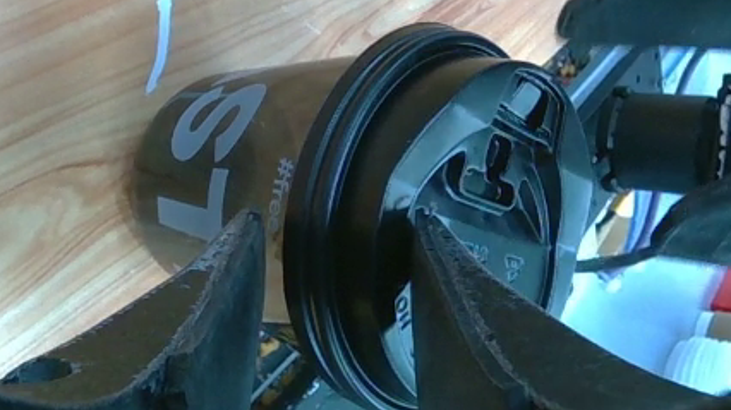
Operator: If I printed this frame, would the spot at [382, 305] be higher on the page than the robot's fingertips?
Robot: nope
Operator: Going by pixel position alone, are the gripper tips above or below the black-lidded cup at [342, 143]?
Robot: below
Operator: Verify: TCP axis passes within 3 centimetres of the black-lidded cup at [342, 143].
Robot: yep
